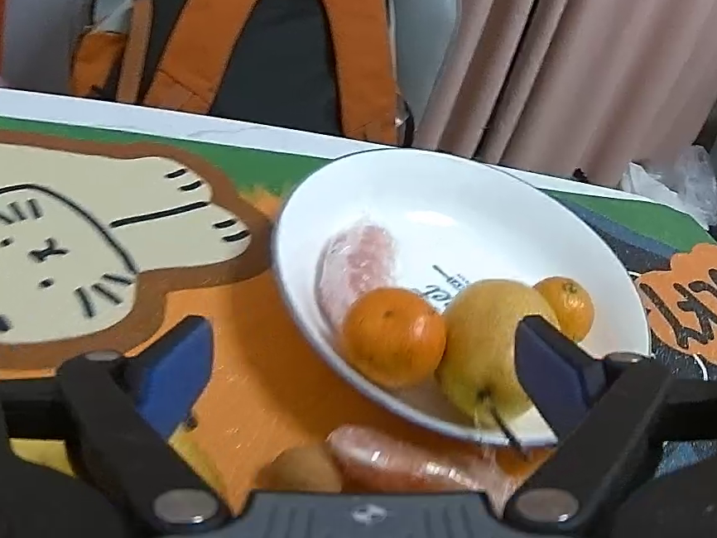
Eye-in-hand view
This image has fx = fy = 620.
Prompt: If the robot was trying to centre the pear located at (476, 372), did its aim overshoot to the right? Format: JSON
Response: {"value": "no"}

Prompt: Would the pear survive a crop that discards the left half of the image? Format: JSON
Response: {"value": "yes"}

